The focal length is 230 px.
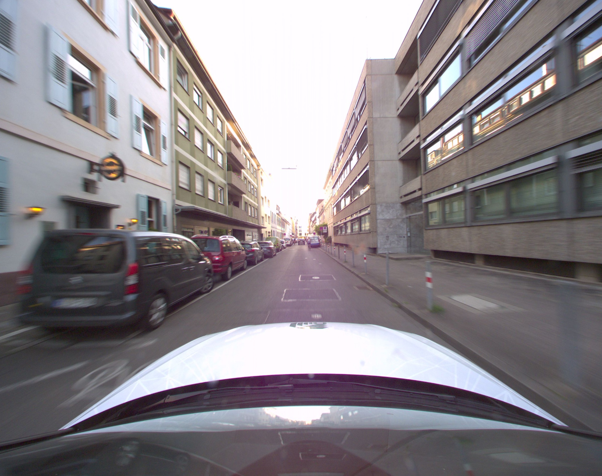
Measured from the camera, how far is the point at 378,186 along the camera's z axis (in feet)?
52.4

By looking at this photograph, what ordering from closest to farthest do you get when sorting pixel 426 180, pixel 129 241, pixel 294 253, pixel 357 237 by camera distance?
pixel 129 241
pixel 426 180
pixel 357 237
pixel 294 253

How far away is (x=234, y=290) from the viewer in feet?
23.1

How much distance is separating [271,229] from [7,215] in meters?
39.2

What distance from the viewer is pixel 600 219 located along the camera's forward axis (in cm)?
515

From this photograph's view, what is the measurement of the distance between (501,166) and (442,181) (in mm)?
3306

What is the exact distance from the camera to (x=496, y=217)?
803cm

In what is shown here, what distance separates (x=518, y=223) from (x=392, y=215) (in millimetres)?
8780

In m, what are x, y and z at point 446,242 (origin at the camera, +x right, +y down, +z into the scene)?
(6.76, 0.26, 10.82)

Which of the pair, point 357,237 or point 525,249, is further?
point 357,237

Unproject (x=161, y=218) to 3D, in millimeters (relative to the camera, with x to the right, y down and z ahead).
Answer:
(-6811, -869, 10647)

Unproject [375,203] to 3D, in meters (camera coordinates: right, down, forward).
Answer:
(4.99, -2.28, 15.98)

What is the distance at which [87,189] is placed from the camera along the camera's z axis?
7.41m

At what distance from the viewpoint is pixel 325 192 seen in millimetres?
48743

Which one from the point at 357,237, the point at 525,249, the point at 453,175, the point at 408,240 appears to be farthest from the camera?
the point at 357,237

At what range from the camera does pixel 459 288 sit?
5.91 metres

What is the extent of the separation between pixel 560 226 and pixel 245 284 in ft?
30.5

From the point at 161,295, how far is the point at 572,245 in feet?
31.5

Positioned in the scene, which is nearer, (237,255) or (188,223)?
(237,255)

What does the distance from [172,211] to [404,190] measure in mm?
14089

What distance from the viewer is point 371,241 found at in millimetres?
16049

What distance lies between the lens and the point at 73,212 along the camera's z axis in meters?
6.52

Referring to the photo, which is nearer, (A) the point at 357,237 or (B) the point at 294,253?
(A) the point at 357,237
